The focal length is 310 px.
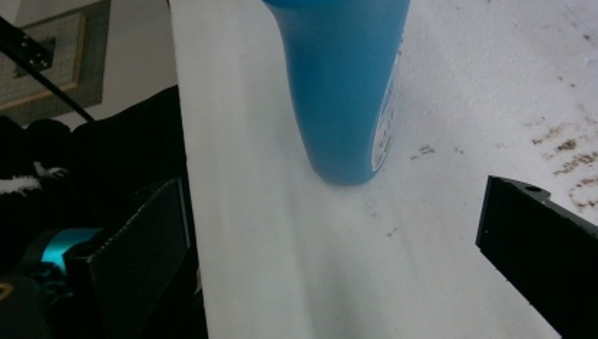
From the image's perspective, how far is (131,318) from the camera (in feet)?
0.23

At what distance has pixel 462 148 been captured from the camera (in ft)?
0.65

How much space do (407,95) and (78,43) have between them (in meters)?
1.71

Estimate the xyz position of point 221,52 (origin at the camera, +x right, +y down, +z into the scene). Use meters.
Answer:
(-0.067, -0.101, 0.269)

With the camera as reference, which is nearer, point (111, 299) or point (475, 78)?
point (111, 299)

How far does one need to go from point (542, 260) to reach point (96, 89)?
1.58m

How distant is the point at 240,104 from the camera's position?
24.4 cm

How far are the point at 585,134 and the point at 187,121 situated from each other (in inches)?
10.59

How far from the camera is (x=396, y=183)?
19.7cm

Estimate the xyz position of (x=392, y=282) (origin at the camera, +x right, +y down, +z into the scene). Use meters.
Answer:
(0.053, 0.064, 0.176)

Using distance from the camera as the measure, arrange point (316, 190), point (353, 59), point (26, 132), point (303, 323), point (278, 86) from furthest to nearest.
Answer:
point (26, 132)
point (278, 86)
point (316, 190)
point (303, 323)
point (353, 59)

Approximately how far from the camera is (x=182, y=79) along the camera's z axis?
26.6 cm

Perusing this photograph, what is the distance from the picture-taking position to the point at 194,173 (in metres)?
0.23

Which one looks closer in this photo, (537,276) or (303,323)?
(537,276)

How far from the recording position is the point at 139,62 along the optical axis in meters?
1.32

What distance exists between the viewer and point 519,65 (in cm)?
21.1

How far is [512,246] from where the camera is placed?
84mm

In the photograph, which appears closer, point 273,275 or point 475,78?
point 273,275

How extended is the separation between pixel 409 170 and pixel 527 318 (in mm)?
97

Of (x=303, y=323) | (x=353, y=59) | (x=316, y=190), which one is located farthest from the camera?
(x=316, y=190)

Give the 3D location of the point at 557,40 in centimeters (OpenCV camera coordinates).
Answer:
(17.7, -8.8, 21.3)

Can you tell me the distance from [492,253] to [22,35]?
1869mm

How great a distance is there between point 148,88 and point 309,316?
4.277 ft
